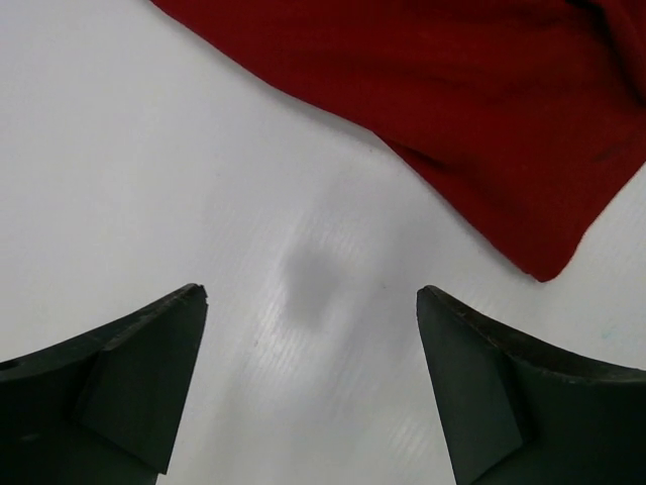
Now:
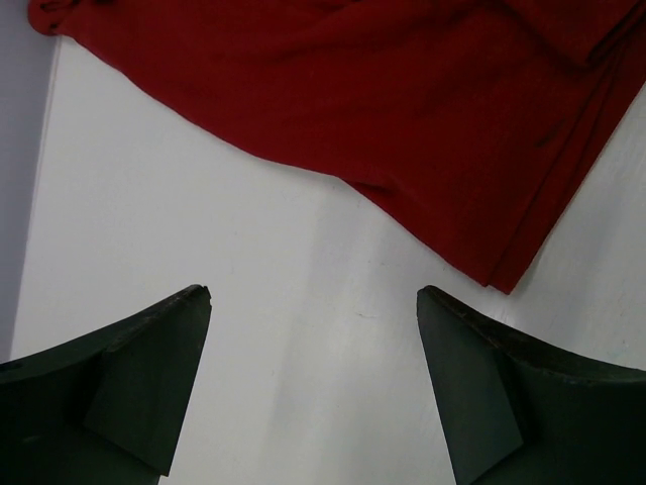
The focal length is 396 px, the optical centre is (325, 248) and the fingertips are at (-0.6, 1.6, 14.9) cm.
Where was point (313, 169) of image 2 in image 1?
[354, 120]
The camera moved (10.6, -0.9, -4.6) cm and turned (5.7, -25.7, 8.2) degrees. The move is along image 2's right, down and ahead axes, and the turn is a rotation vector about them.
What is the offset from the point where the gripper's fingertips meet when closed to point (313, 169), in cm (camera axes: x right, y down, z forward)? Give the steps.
Same point in image 1: (354, 120)
Lens distortion: small
With the camera's turn undone = (354, 120) rotated by (-5.7, 25.7, -8.2) degrees = (529, 132)
Parallax in x = 529 − 313 = 216 px
Pixels from centre = 529 − 325 = 204 px
Depth = (focal length × move right − pixels from centre × move ahead) / parallax = (396 × 10.6 − 204 × (-4.6)) / 216 = (4197.6 − (-938.4)) / 216 = 5136 / 216 = 23.8 cm
Right of the camera = (x − centre x) × depth / focal length = (313 − 325) × 23.8 / 396 = -0.7 cm
Down from the camera = (y − centre y) × depth / focal length = (169 − 248) × 23.8 / 396 = -4.7 cm
From the fingertips = (right, down, depth) − fingertips = (-0.7, -4.7, 23.8) − (-0.6, 1.6, 14.9) = (-0.1, -6.3, 8.9) cm
Between the fingers? no
